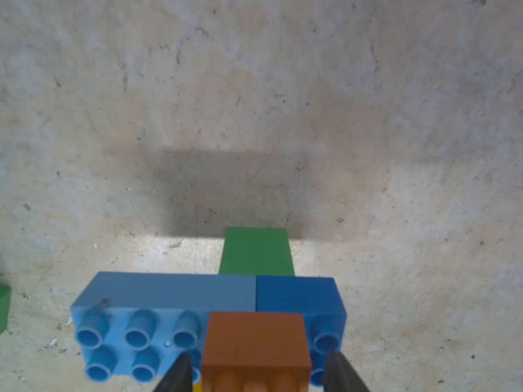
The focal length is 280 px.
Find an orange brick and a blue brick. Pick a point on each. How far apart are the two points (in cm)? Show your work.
Orange brick: at (255, 361), depth ≈ 7.8 cm
Blue brick: at (141, 315), depth ≈ 9.6 cm
Difference in the image plane ≈ 4.0 cm
Depth difference = 9.6 - 7.8 = 1.8 cm
Distance = sqrt(difference in the image plane^2 + depth difference^2) = sqrt(4.0^2 + 1.8^2) = 4.4 cm
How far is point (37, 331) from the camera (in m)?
0.18
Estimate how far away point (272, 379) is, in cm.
7.7
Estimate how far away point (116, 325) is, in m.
0.10
